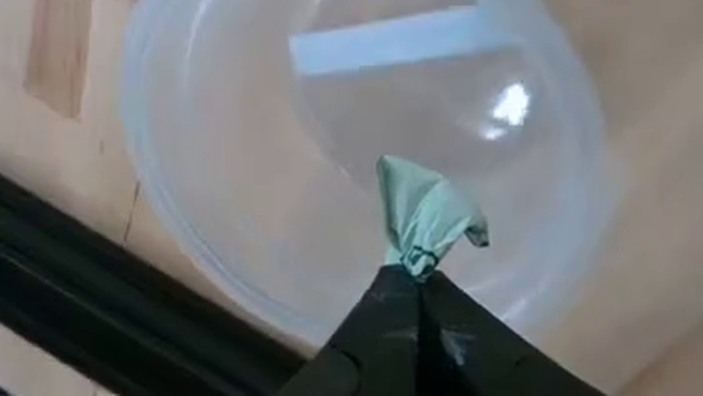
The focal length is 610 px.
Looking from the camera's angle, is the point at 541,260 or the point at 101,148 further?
the point at 101,148

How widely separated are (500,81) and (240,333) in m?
0.153

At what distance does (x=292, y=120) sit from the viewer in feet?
0.630

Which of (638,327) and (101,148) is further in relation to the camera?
(101,148)

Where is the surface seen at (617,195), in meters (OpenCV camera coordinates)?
(0.073, -0.001, 0.163)

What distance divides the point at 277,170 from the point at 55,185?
112 mm

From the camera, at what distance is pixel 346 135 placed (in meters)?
0.186

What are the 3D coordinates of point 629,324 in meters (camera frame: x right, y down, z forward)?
(0.085, 0.038, 0.182)

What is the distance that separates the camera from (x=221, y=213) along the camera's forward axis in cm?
22.1

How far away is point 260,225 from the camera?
0.218 meters

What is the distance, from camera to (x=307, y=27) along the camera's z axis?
0.570ft

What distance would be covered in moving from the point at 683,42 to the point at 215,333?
0.197 m

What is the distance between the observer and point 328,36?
17.2 centimetres

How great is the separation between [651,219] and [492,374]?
11.6 centimetres

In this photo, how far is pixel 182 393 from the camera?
0.914 ft

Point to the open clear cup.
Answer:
(363,137)

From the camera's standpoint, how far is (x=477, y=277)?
7.63 inches

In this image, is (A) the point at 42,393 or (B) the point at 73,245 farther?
(A) the point at 42,393
